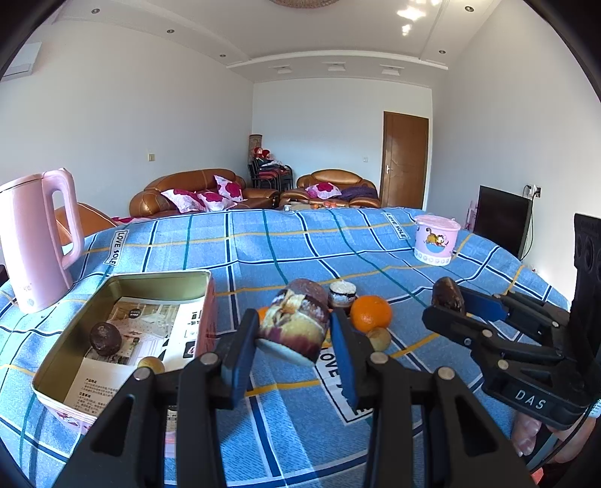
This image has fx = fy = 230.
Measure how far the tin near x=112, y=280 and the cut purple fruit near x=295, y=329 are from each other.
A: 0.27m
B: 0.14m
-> A
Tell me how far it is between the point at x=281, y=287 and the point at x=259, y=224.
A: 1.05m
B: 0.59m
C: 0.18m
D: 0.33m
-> C
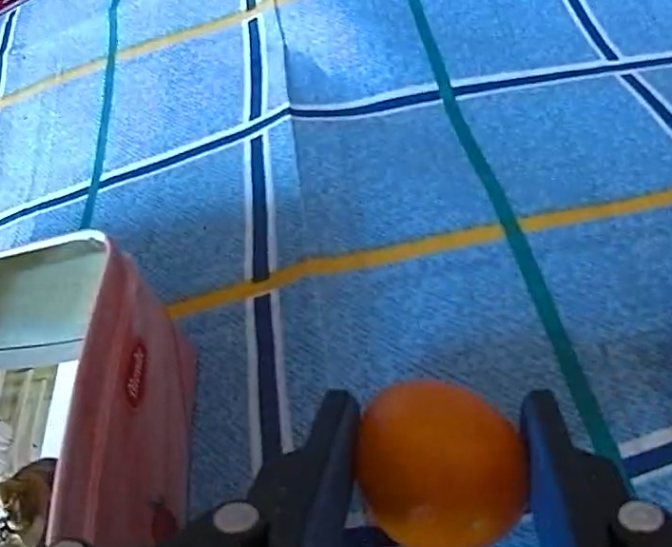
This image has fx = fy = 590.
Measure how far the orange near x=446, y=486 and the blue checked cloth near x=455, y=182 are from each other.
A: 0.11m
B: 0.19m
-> A
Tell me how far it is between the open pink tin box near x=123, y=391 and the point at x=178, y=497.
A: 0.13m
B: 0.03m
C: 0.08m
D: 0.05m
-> B
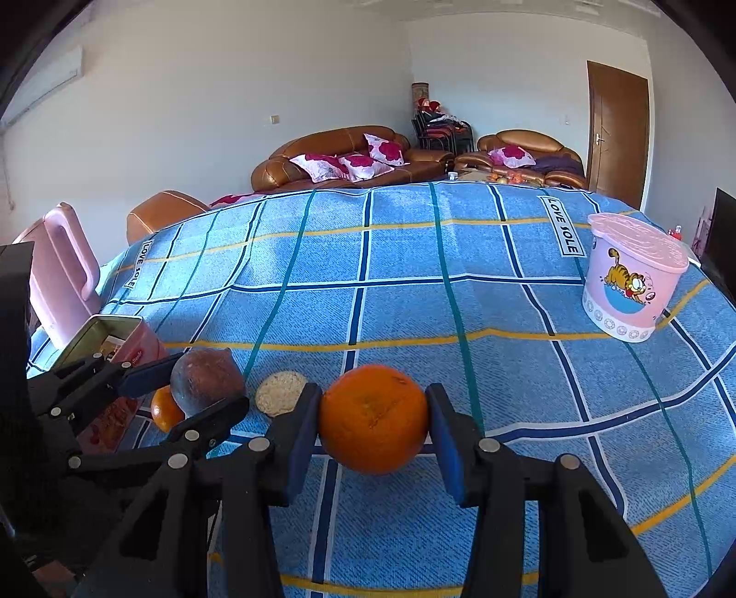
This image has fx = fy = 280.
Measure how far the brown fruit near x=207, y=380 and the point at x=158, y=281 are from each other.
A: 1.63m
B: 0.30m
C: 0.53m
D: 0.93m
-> B
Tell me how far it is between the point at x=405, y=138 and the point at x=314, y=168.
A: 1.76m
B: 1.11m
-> A
